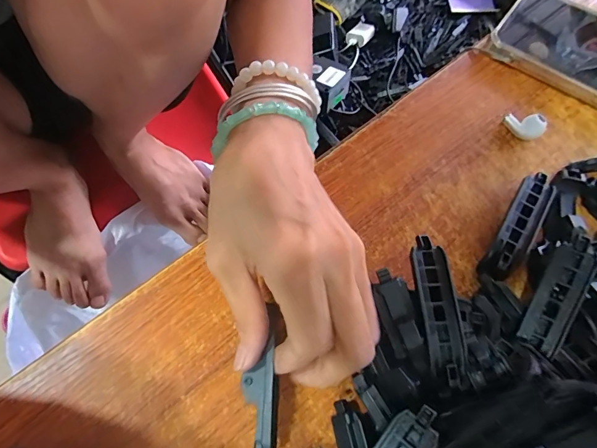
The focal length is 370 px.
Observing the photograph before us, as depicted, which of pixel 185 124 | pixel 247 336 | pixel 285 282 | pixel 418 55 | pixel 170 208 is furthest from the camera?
pixel 418 55

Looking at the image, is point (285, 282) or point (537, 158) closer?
point (285, 282)

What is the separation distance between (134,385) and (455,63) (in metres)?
0.310

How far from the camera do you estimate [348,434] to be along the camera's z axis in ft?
0.564

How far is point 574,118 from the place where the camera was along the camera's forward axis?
283 mm

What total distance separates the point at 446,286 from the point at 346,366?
0.070 meters

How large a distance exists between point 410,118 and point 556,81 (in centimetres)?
10.9

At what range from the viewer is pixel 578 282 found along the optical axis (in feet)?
0.637

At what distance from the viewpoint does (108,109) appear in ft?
0.979

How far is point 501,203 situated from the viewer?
0.812 feet

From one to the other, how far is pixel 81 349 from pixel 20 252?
11.53 inches

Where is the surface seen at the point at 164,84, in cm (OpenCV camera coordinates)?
(-9.7, -10.0, 26.1)

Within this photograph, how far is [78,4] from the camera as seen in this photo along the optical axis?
0.583 ft

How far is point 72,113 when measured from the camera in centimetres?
41.4

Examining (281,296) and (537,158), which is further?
(537,158)

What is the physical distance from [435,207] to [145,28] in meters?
0.197

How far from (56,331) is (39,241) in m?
0.125

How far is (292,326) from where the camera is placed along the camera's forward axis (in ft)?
0.480

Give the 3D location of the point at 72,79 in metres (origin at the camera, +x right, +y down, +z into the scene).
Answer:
(-0.157, -0.100, 0.247)

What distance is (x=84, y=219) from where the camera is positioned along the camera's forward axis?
0.394 meters

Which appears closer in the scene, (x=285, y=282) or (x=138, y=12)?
(x=285, y=282)

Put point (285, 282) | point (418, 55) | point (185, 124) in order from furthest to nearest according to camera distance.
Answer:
point (418, 55) → point (185, 124) → point (285, 282)

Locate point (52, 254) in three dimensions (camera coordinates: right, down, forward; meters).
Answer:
(-0.267, 0.034, 0.379)
